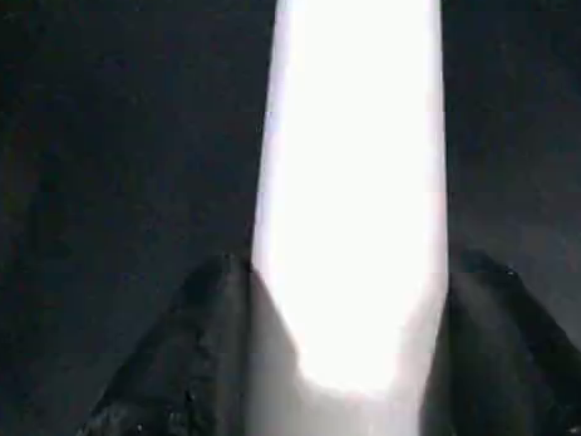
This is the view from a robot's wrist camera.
Where in the image can you see the long white tapered tubular leg?

<354, 181>

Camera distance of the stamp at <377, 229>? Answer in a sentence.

I don't see the stamp anywhere in the frame.

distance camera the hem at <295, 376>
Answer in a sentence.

This photo doesn't show any hem.

